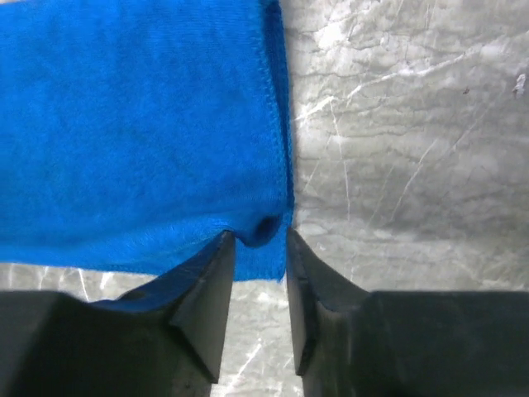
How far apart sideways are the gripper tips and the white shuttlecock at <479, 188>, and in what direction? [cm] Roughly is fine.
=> Not in the image.
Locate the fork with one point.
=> No fork in view.
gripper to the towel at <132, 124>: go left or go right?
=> left
